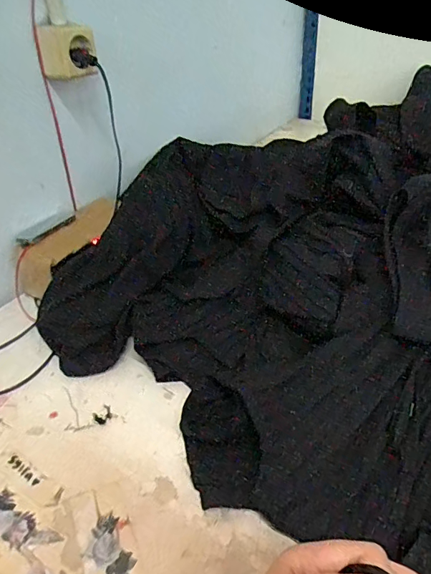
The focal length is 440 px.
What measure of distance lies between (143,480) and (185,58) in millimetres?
699

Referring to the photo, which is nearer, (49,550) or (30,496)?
(49,550)

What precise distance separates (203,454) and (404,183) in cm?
41.9

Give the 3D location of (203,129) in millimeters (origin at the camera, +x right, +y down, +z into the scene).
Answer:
(-24, -323, 900)

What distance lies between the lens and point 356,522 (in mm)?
357

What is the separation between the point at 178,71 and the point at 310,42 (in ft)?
1.58

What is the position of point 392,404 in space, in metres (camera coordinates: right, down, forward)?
(0.164, 0.109, 0.407)

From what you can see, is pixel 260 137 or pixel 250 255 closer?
pixel 250 255

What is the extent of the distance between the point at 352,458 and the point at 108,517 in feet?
0.73

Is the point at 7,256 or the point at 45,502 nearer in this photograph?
the point at 45,502

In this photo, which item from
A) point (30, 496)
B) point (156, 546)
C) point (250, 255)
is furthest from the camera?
point (250, 255)

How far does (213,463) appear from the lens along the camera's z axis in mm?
411

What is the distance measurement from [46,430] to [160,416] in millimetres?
121

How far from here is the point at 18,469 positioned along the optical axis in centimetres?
43.1

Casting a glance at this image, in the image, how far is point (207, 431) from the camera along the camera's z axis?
430 mm

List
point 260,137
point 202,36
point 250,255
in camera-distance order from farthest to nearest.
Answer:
point 260,137
point 202,36
point 250,255

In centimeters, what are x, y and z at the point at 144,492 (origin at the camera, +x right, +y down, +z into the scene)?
(-6.6, 19.1, 40.9)

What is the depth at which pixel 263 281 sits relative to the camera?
53.6cm

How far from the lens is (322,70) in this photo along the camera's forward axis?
41.49 inches

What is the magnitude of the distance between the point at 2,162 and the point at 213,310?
31.7 cm

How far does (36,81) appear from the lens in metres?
0.55

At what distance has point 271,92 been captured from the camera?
1.04 metres

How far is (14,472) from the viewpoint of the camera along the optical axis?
42.8 cm
